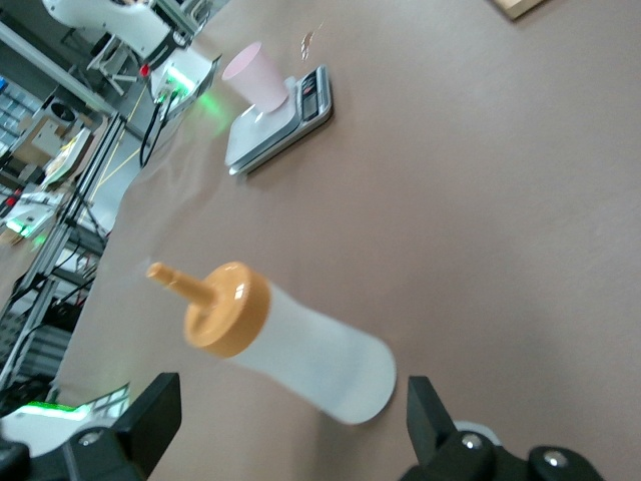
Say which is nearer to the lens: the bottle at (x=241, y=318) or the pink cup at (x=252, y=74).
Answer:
bottle
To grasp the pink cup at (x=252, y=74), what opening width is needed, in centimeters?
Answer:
6.6
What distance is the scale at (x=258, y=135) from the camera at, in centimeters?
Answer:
60.7
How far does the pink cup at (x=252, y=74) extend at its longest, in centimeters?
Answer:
10.1
